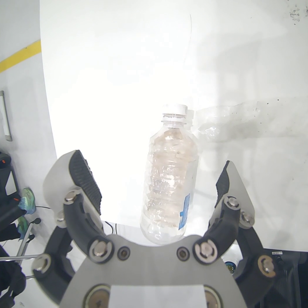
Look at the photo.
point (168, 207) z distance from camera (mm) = 212
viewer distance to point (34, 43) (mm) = 1002
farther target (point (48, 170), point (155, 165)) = point (48, 170)
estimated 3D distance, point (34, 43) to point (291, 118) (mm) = 1613
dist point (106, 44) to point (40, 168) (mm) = 1444
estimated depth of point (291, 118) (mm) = 160
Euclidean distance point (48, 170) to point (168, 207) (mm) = 1396
